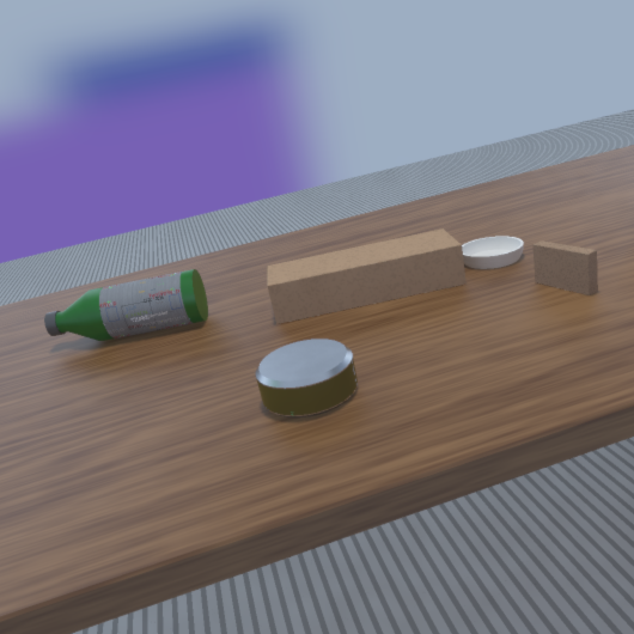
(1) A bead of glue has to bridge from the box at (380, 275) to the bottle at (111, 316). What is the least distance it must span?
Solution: 0.087m
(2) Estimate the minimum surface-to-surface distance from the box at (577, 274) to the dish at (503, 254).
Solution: 0.063m
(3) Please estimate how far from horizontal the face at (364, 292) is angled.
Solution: 90 degrees
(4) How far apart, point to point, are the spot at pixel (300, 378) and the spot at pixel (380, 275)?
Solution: 0.240m
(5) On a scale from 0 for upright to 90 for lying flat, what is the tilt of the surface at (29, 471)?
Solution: 90 degrees
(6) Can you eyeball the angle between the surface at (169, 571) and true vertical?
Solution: 1 degree
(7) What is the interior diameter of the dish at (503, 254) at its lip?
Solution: 0.073m
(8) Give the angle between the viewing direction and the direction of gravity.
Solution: 69 degrees
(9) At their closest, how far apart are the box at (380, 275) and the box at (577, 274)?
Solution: 0.076m
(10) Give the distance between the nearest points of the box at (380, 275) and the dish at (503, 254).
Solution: 0.014m
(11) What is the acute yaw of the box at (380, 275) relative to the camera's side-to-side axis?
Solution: 4 degrees
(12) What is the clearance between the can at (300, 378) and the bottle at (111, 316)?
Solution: 0.205m
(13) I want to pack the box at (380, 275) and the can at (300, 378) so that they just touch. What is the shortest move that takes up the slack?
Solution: 0.138m
